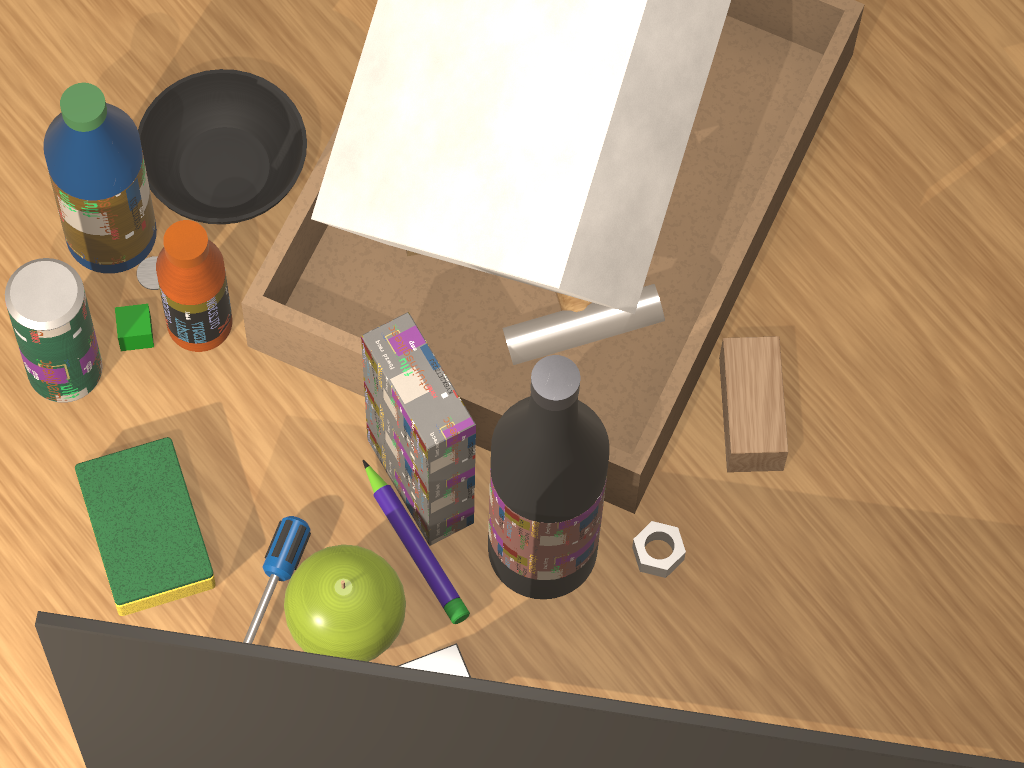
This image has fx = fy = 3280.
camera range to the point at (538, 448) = 6.7 ft.
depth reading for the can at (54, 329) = 7.2 ft.
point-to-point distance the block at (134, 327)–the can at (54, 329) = 0.4 ft.
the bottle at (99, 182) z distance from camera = 7.3 ft.
